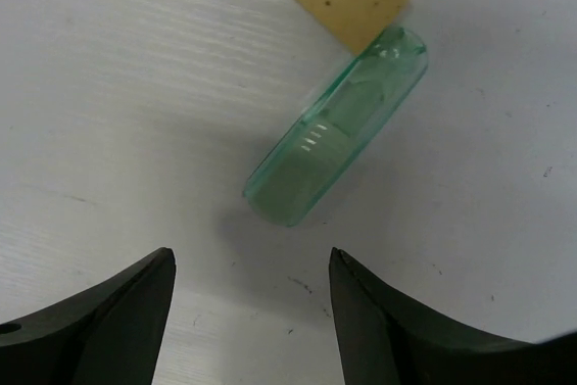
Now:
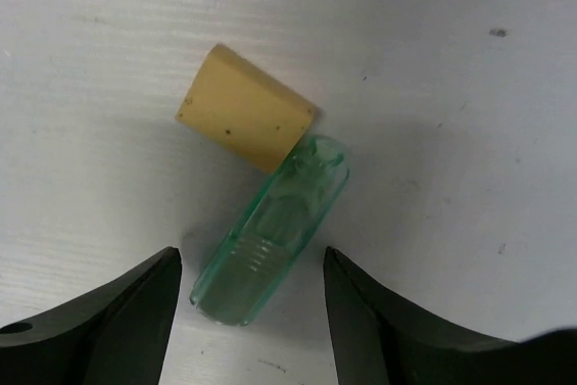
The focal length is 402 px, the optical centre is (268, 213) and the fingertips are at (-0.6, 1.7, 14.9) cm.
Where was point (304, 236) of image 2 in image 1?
[372, 128]
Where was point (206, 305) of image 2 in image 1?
[259, 199]
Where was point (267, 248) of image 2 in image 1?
[334, 136]
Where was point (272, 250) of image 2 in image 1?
[338, 140]
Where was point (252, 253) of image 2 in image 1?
[319, 141]
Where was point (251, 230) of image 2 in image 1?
[323, 116]
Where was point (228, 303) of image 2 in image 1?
[281, 198]
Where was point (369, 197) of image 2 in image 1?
[435, 101]
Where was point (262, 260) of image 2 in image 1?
[327, 150]
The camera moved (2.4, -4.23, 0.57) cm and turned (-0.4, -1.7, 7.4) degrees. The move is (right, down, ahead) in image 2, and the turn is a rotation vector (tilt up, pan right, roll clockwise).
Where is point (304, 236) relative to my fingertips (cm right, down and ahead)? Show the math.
In image 1: (372, 128)
Lens distortion: small
Without the rotation = (372, 128) rotated by (0.4, 1.7, -7.4) degrees = (373, 111)
Disparity in y = 111 - 236 = -125 px
Pixels from centre = 111 - 213 = -102 px
Depth = (focal length · move down - pixels from centre · move ahead) / disparity = (402 · (-4.23) - (-102) · 0.57) / (-125) = (-1700.46 - (-58.14)) / (-125) = -1642.32 / (-125) = 13.1 cm
Right of the camera = (x - centre x) · depth / focal length = (304 - 268) · 13.1 / 402 = 1.2 cm
Down from the camera = (y - centre y) · depth / focal length = (236 - 213) · 13.1 / 402 = 0.7 cm
From the fingertips = (right, down, depth) - fingertips = (1.2, 0.7, 13.1) - (-0.6, 1.7, 14.9) = (1.8, -1.0, -1.8) cm
Between the fingers? no
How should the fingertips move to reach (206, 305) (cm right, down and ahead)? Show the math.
In image 1: (259, 199)
Lens distortion: small
Without the rotation = (259, 199) rotated by (0.4, 1.7, -7.4) degrees = (269, 197)
Disparity in y = 197 - 305 = -108 px
Pixels from centre = 197 - 213 = -16 px
Depth = (focal length · move down - pixels from centre · move ahead) / disparity = (402 · (-4.23) - (-16) · 0.57) / (-108) = (-1700.46 - (-9.12)) / (-108) = -1691.34 / (-108) = 15.7 cm
Right of the camera = (x - centre x) · depth / focal length = (206 - 268) · 15.7 / 402 = -2.4 cm
Down from the camera = (y - centre y) · depth / focal length = (305 - 213) · 15.7 / 402 = 3.6 cm
From the fingertips = (right, down, depth) - fingertips = (-2.4, 3.6, 15.7) - (-0.6, 1.7, 14.9) = (-1.8, 1.9, 0.8) cm
Between the fingers? maybe
